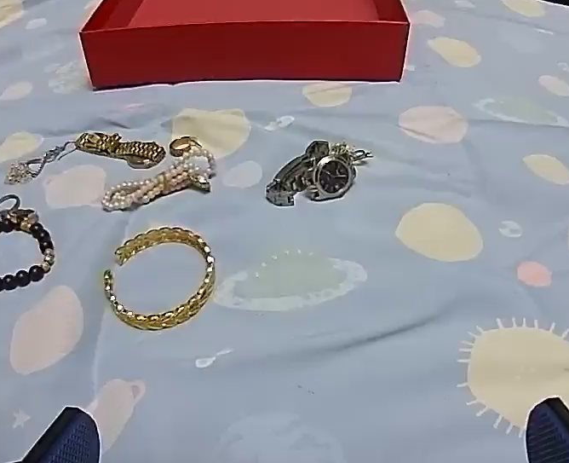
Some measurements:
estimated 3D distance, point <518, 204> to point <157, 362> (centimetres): 22.0
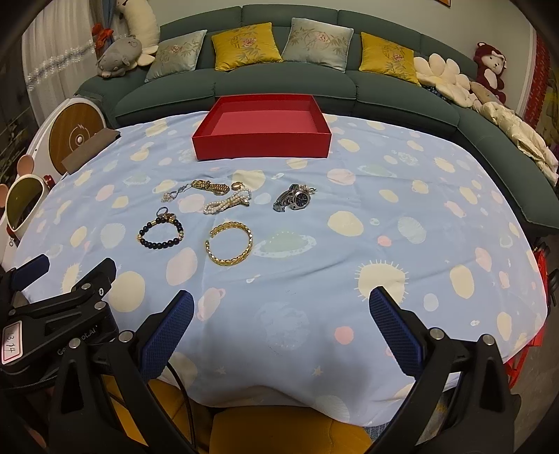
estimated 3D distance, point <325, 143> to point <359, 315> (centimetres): 27.7
